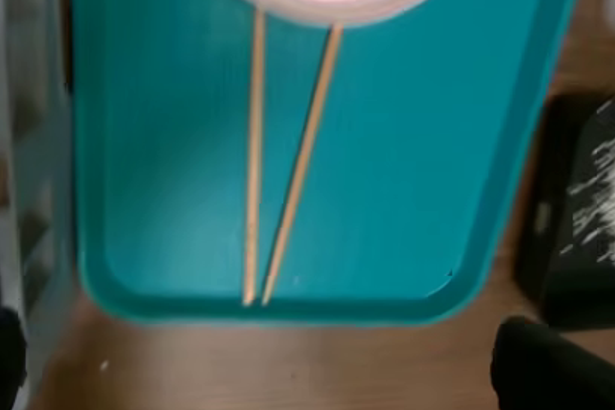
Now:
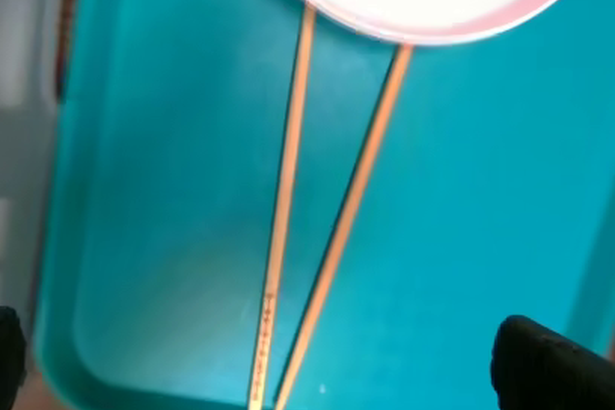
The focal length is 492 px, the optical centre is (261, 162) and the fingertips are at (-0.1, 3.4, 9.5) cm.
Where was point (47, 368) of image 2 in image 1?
[90, 286]
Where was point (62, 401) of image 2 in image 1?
[105, 308]
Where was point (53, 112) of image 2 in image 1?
[67, 104]
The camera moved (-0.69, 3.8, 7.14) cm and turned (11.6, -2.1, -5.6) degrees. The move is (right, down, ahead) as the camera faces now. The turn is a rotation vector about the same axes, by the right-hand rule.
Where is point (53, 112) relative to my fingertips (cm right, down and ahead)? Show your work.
Same point in image 1: (67, 104)
Lens distortion: small
Corrected for the turn = (67, 104) rotated by (-11.6, 2.1, 5.6) degrees = (90, 187)
Parallax in y = 187 - 112 = 75 px
Pixels from centre = 187 - 162 = 25 px
Depth = (focal length * move down - pixels from centre * move ahead) / parallax = (492 * 3.8 - 25 * 7.14) / 75 = (1869.6 - 178.5) / 75 = 1691.1 / 75 = 22.5 cm
Right of the camera = (x - centre x) * depth / focal length = (53 - 261) * 22.5 / 492 = -9.5 cm
Down from the camera = (y - centre y) * depth / focal length = (112 - 162) * 22.5 / 492 = -2.3 cm
Offset = (right, down, depth) - fingertips = (-9.5, -2.3, 22.5) - (-0.1, 3.4, 9.5) = (-9.4, -5.7, 13.0) cm
Is that point where the fingertips would close? no
